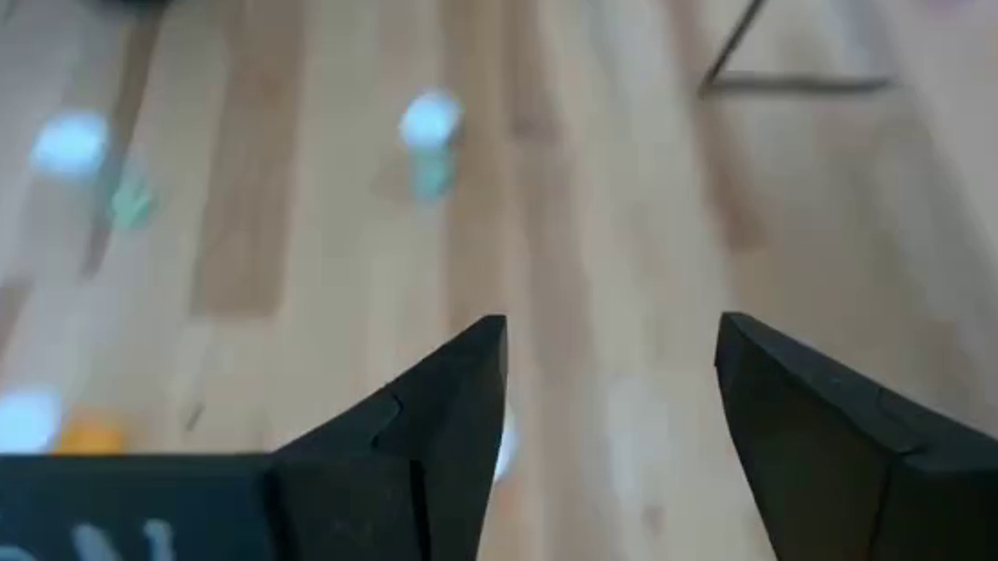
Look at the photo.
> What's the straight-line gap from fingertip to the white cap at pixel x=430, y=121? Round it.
I estimate 9 in.
